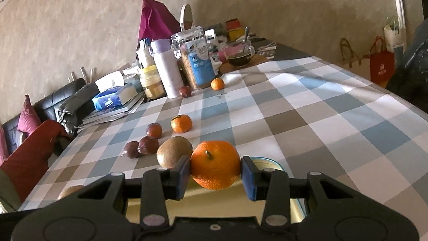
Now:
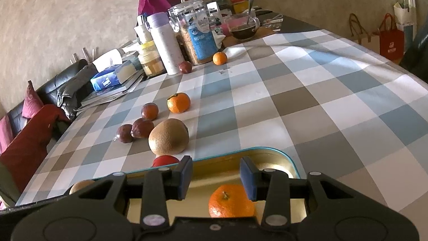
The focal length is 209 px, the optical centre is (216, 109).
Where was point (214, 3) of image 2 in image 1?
[212, 31]
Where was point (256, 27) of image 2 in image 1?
[251, 55]
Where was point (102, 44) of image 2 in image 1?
[100, 65]
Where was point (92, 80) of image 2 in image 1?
[94, 99]
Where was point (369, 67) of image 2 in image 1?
[353, 90]
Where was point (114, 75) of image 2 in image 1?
[116, 95]
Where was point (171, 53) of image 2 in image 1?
[172, 78]
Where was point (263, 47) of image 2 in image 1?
[258, 74]
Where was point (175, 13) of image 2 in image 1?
[177, 40]
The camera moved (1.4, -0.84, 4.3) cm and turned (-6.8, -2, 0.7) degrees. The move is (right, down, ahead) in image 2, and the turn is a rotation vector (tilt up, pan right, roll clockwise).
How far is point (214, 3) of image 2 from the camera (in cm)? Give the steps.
Same point in image 1: (212, 31)
Lens distortion: too large to triangulate
Estimated depth ≈ 85.7 cm
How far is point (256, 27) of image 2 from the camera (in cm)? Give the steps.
Same point in image 1: (251, 55)
Lens distortion: too large to triangulate
Estimated depth ≈ 57.6 cm
